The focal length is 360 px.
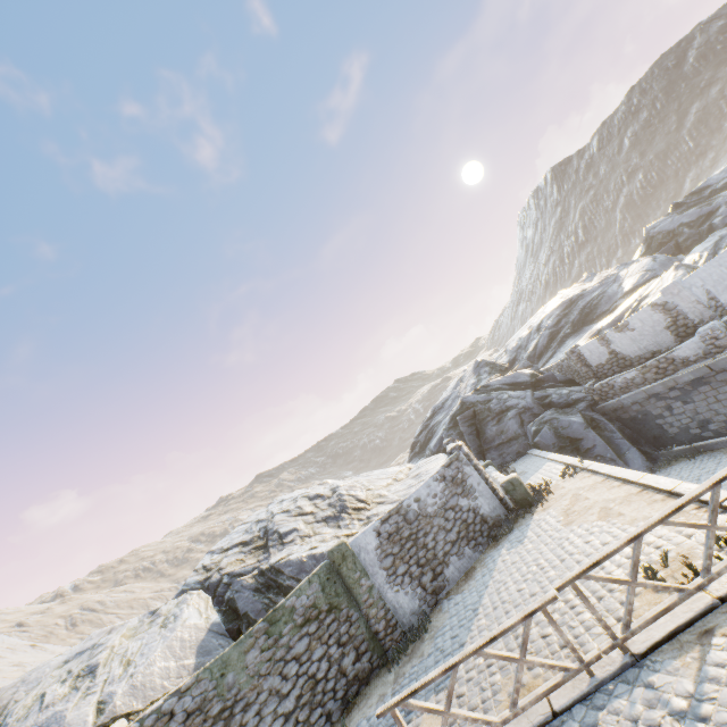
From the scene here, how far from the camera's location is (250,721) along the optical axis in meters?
8.58

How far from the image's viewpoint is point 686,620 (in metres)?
5.20

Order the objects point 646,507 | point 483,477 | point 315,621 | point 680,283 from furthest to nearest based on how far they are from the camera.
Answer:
1. point 680,283
2. point 483,477
3. point 315,621
4. point 646,507

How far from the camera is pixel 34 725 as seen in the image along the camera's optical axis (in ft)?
30.9

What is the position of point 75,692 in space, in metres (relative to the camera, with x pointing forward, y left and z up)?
(10.11, 8.01, -9.15)

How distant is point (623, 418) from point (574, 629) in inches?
610

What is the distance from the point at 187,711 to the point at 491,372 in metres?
28.0

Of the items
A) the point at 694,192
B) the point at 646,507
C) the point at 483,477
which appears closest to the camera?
the point at 646,507

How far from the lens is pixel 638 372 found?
1705cm

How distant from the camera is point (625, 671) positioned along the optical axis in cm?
520

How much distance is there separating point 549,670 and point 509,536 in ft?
20.4

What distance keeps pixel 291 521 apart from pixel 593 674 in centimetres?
1585

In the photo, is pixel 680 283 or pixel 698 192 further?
pixel 698 192

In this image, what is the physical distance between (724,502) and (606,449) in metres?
12.7

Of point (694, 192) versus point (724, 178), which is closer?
point (724, 178)

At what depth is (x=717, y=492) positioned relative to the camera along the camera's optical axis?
5.50 meters

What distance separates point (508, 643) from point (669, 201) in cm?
10311

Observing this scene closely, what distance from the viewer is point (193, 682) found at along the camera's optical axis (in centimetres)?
862

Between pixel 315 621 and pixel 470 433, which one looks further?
pixel 470 433

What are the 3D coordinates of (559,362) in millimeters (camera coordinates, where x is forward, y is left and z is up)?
(22484, -12120, 35)

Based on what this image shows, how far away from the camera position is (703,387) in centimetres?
1490

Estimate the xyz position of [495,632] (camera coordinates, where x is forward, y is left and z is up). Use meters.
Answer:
(5.72, -2.08, -4.23)

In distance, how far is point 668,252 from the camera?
3130 cm
